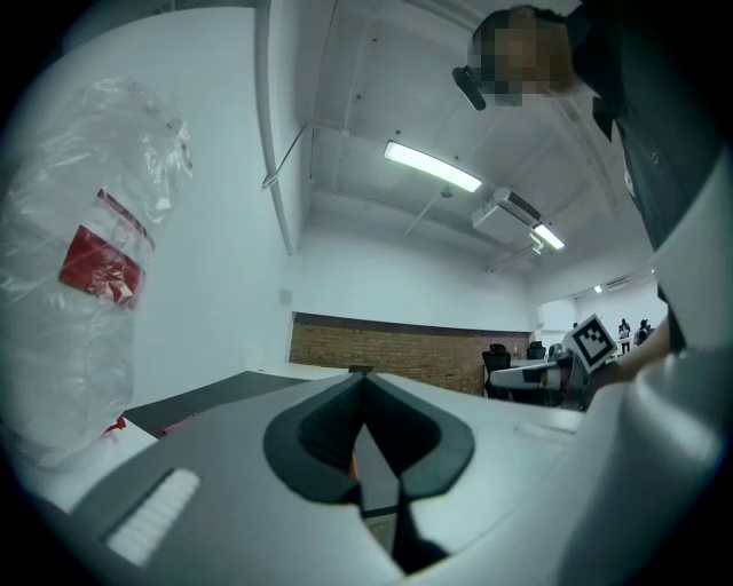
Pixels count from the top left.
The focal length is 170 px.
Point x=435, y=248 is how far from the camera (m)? 2.741
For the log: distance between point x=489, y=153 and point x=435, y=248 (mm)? 1609
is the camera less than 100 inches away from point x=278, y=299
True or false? true
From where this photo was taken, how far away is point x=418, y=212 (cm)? 237.8
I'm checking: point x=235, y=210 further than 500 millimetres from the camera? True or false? true
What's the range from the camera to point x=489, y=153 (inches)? 57.0
